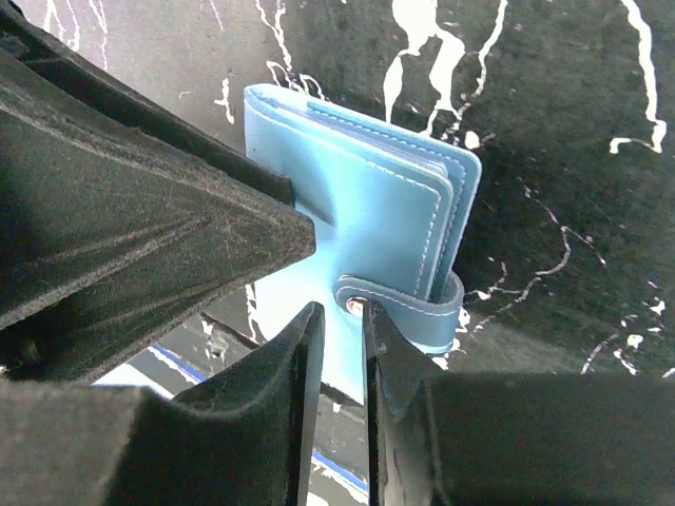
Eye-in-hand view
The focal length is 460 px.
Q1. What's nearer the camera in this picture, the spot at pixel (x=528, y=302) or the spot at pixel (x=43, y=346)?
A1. spot at pixel (x=43, y=346)

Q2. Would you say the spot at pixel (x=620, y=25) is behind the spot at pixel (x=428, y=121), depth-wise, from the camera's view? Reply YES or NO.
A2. NO.

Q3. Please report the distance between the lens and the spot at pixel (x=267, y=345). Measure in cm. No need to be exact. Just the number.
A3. 10

